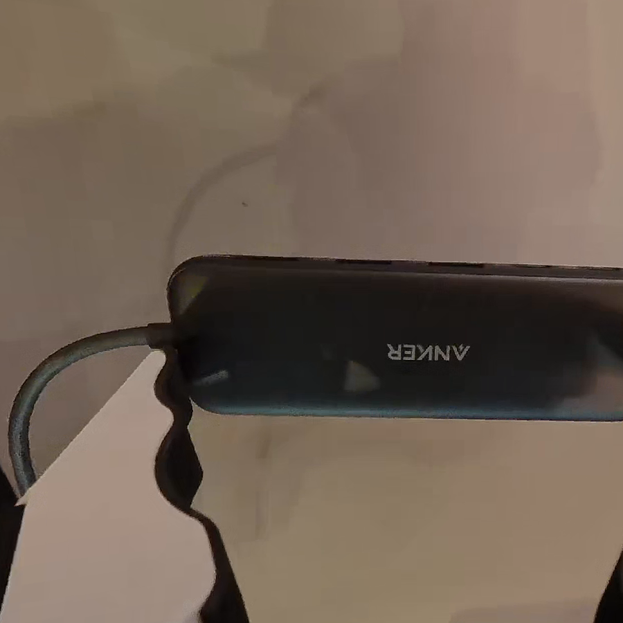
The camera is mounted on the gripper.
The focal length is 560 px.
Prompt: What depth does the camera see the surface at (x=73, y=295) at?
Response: 27.6 cm

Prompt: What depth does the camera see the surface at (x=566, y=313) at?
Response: 12.4 cm

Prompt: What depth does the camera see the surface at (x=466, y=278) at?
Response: 12.6 cm

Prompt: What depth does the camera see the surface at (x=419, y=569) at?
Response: 23.3 cm

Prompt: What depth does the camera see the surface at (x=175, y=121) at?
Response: 27.7 cm

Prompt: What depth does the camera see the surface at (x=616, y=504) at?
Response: 21.9 cm

